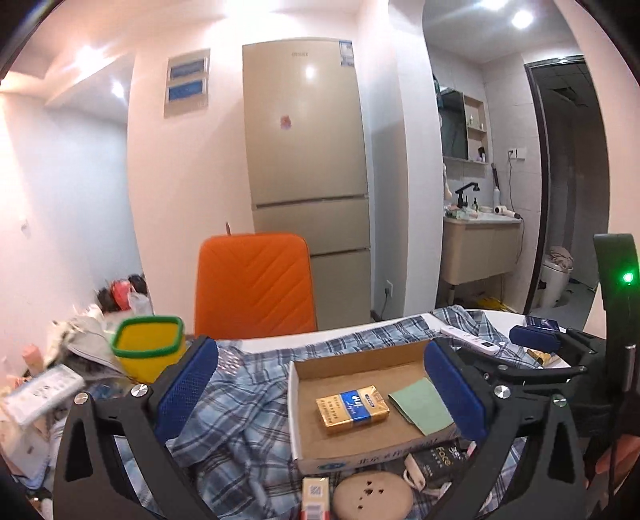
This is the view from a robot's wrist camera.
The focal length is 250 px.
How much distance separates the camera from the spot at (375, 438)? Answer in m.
0.247 m

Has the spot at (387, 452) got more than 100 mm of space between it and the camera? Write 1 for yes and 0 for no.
1

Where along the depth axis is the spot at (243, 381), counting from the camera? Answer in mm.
361 mm

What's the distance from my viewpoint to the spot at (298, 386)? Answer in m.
0.352 m

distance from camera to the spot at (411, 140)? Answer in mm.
1089 mm

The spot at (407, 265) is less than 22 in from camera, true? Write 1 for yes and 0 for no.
0

